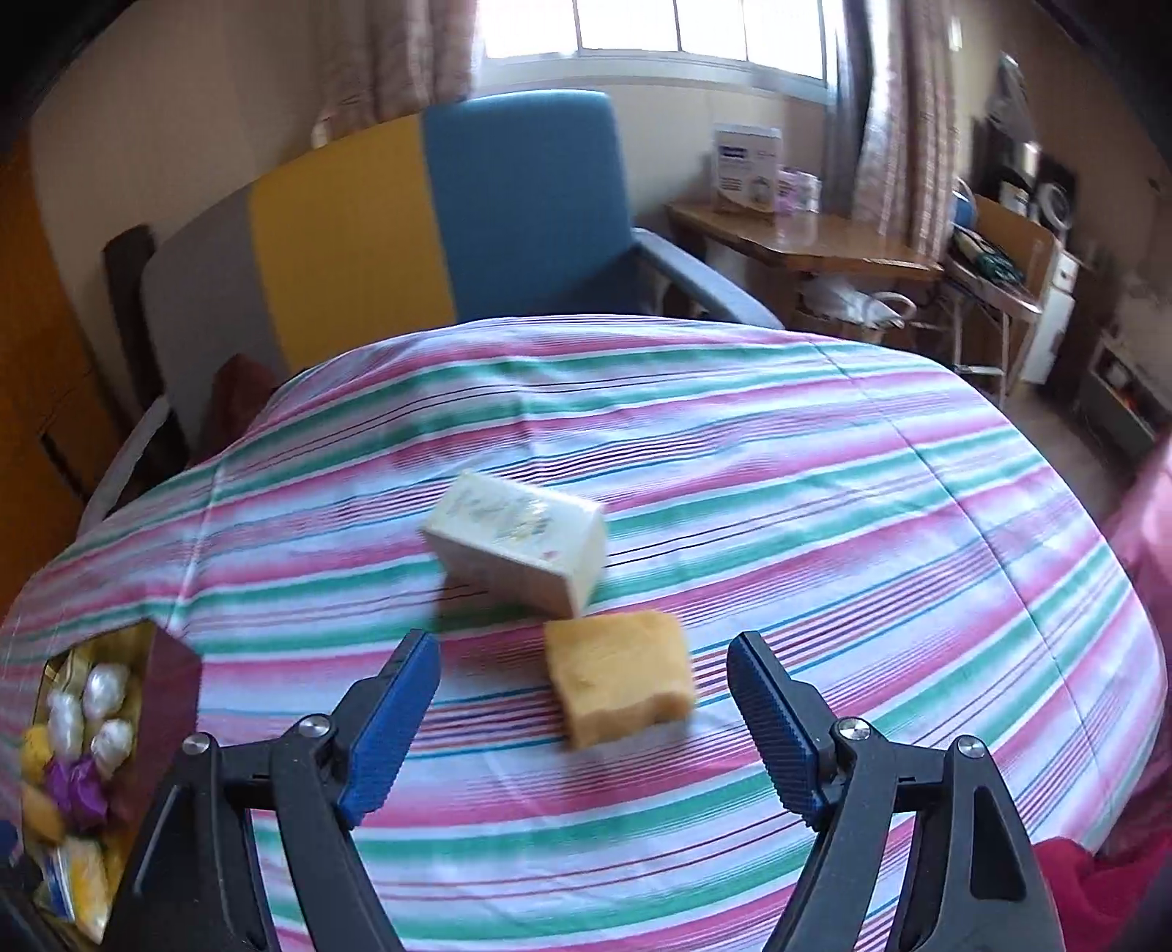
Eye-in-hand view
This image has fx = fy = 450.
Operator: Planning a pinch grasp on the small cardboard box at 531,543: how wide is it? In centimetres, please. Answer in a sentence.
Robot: The span of the small cardboard box at 531,543 from edge to edge is 6.8 centimetres.
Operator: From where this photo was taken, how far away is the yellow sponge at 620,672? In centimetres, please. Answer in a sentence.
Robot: From where the picture was taken, the yellow sponge at 620,672 is about 19.7 centimetres away.
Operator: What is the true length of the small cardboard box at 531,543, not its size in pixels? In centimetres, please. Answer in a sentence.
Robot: The estimate for the length of the small cardboard box at 531,543 is 10.4 centimetres.
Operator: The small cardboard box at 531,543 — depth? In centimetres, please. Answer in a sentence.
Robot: The small cardboard box at 531,543 lies at roughly 23.2 centimetres from the camera.
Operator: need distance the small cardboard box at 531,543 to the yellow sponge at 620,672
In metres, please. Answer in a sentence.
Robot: The 3D distance between the small cardboard box at 531,543 and the yellow sponge at 620,672 comes to 0.080 metres.
